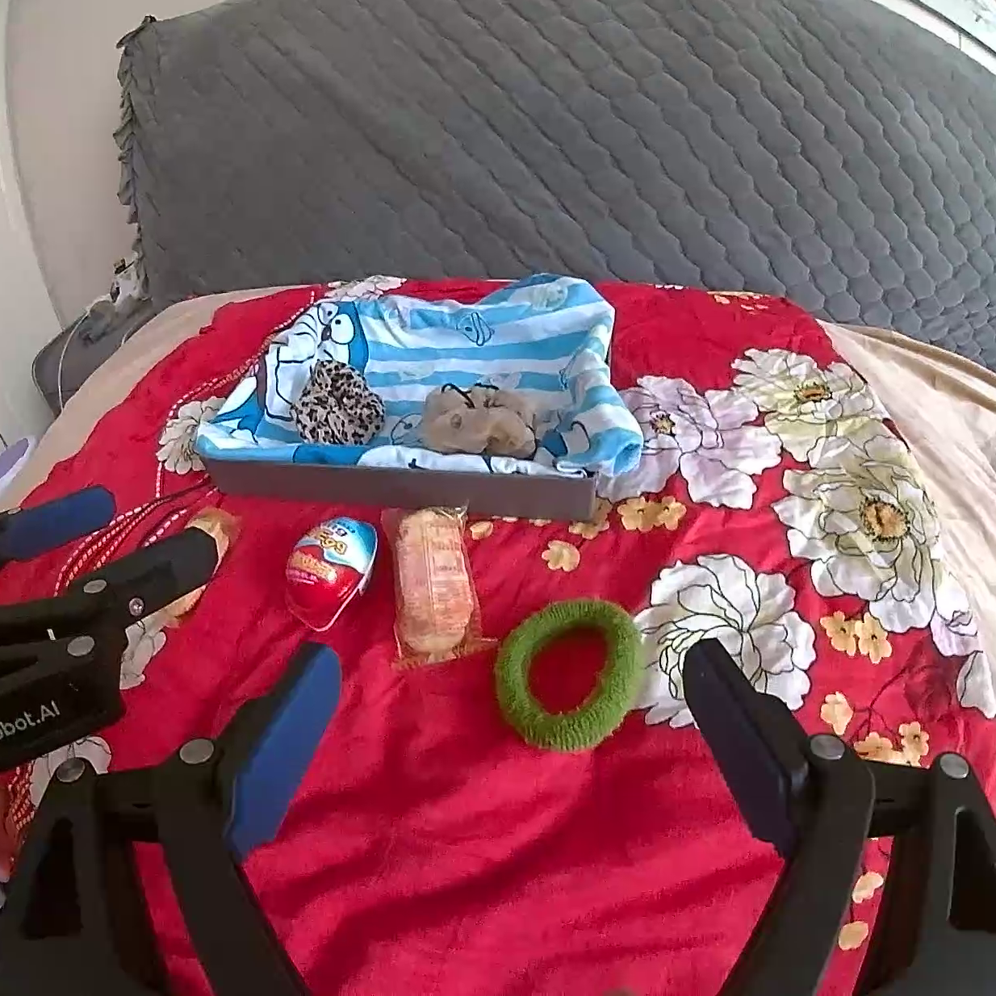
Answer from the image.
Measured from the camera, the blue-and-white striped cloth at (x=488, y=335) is 444 millimetres away.
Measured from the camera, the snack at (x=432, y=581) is 258 millimetres away.
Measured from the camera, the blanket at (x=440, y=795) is 194 millimetres away.
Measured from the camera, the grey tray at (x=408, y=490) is 315 millimetres away.
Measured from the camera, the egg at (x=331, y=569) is 255 millimetres away.
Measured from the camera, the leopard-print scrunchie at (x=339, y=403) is 375 millimetres away.
